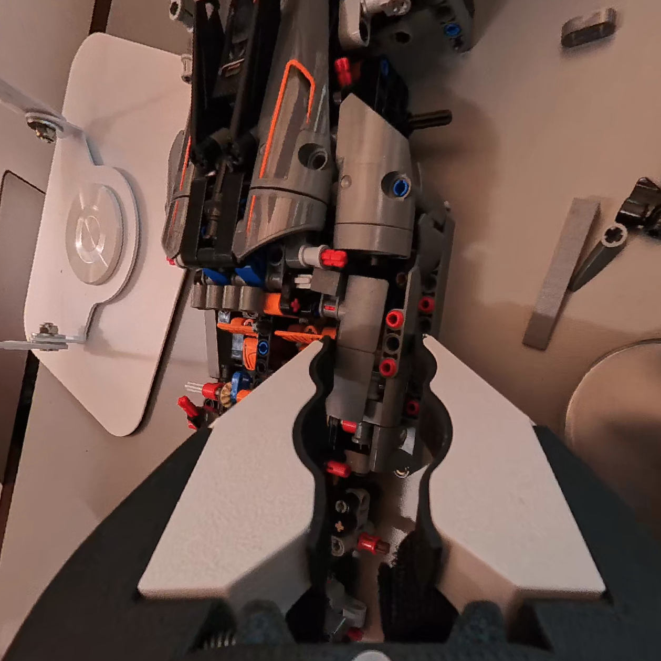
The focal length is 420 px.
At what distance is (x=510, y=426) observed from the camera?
88mm

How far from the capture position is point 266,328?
16.7 centimetres

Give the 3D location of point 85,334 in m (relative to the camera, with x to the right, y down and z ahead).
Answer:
(-0.163, 0.006, 0.307)

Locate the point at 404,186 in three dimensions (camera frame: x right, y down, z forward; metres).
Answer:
(0.024, -0.044, 0.139)

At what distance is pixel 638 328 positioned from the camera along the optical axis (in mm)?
127

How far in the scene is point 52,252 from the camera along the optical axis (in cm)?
34.0

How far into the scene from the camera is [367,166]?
0.136 m

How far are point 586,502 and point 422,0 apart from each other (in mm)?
158

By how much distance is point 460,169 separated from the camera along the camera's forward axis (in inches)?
6.57

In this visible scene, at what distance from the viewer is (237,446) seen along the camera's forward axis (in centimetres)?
8.9

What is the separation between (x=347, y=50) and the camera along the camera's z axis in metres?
0.156

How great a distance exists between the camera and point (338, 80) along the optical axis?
0.150m

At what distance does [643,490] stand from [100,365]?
312 mm

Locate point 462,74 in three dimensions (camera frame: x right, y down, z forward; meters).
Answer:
(0.051, -0.095, 0.169)

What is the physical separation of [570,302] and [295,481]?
0.375 ft
